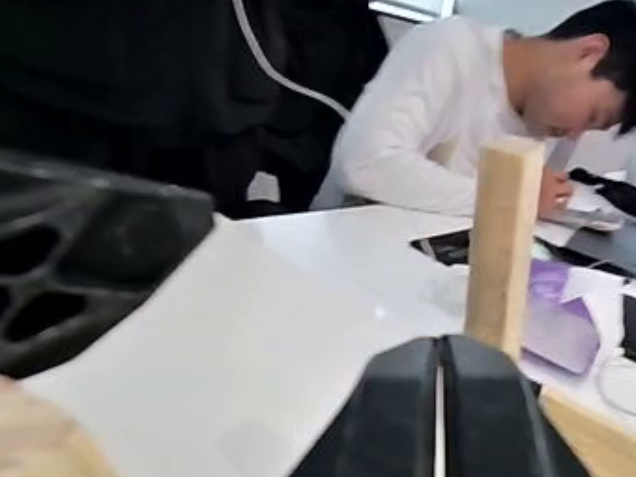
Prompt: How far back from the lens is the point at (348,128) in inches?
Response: 35.9

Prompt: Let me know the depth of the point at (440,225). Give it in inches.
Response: 33.9

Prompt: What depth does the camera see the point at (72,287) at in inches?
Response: 3.9

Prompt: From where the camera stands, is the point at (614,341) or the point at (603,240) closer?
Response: point at (614,341)

